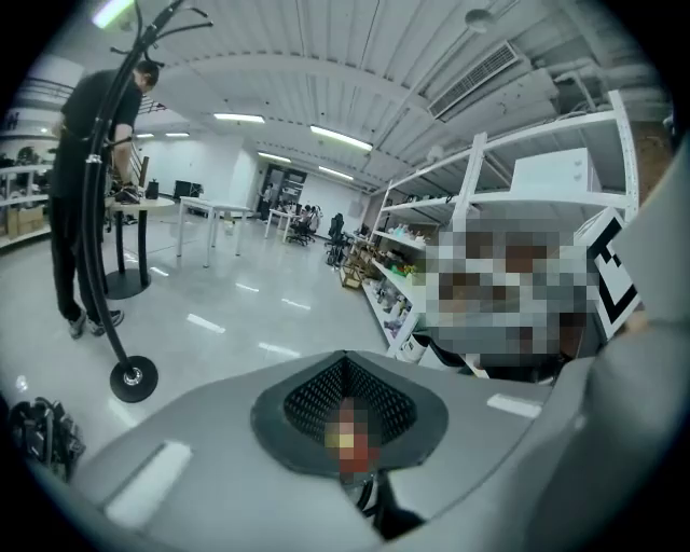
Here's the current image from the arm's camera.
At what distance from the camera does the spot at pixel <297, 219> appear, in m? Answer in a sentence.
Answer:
Along the camera's viewing axis, the spot at pixel <297, 219> is 4.648 m out.
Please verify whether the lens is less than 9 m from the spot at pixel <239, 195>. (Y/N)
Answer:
Y
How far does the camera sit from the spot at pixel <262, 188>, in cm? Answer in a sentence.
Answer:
From where the picture was taken, the spot at pixel <262, 188> is about 562.6 cm away.
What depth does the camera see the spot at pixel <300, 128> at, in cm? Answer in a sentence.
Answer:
In this image, the depth of the spot at pixel <300, 128> is roughly 309.4 cm.
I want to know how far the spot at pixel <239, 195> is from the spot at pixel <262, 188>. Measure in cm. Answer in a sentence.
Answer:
The spot at pixel <262, 188> lies at a distance from the spot at pixel <239, 195> of about 116.0 cm.
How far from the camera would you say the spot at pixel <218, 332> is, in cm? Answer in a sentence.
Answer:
The distance from the camera to the spot at pixel <218, 332> is 95.5 cm.
